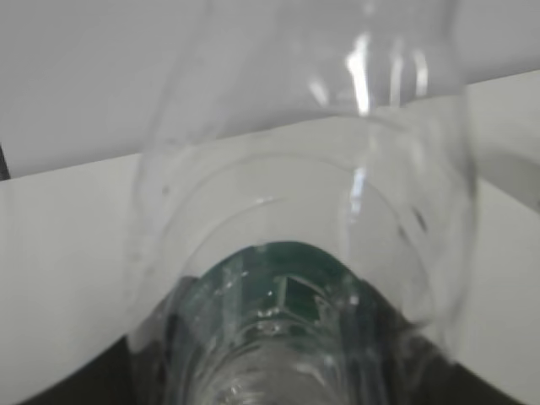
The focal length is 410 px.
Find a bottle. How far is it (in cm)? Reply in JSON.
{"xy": [302, 231], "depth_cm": 23.7}
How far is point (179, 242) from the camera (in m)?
0.222
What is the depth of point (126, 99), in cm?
27.2
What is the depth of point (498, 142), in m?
0.355
